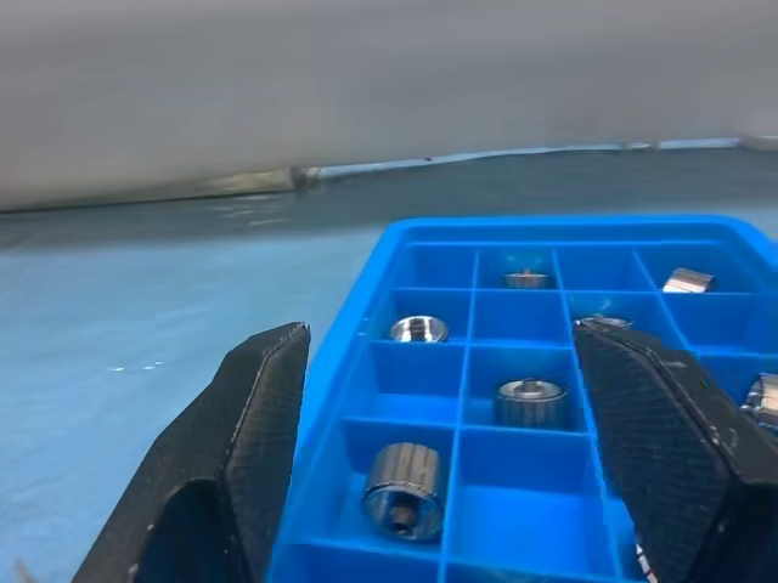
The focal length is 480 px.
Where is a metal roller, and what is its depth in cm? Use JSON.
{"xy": [401, 498], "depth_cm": 18.2}
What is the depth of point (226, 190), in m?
0.629
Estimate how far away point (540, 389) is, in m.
0.216
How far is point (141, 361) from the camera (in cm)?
32.2
